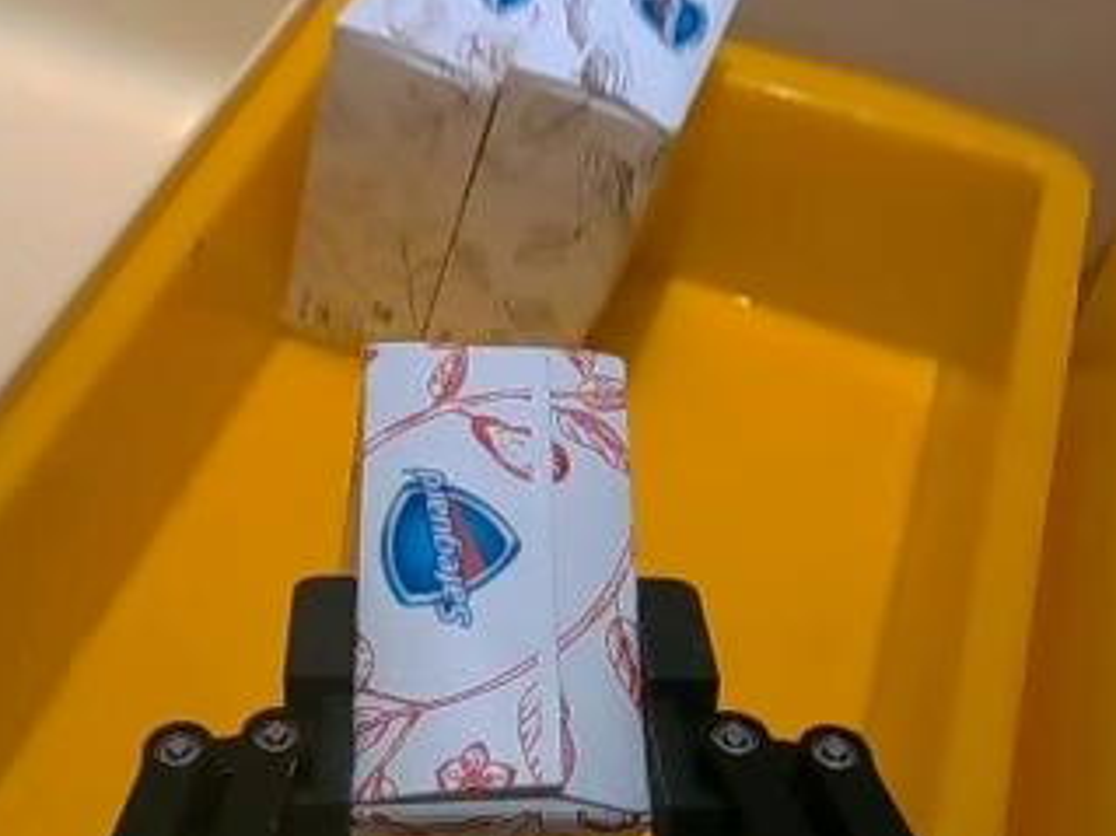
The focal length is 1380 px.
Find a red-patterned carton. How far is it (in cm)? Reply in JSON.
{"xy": [495, 708], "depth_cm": 15.1}
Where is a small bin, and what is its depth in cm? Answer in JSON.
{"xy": [844, 306], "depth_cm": 35.0}
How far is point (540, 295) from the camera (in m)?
0.30
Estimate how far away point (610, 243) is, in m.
0.28
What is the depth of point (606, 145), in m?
0.27
